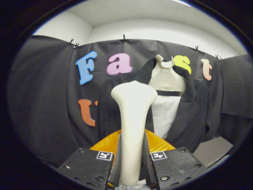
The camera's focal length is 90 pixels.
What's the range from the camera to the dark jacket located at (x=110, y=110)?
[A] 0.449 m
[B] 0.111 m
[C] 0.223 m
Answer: C
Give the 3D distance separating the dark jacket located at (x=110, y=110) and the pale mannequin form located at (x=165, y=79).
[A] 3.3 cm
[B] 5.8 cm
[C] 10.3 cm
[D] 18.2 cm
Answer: D
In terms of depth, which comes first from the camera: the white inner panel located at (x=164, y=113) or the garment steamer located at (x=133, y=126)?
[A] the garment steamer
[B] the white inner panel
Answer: A
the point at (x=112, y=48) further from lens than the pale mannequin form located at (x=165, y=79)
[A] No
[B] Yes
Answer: B
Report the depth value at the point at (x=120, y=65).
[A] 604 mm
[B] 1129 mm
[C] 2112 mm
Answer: A
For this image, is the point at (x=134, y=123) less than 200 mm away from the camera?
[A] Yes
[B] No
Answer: A
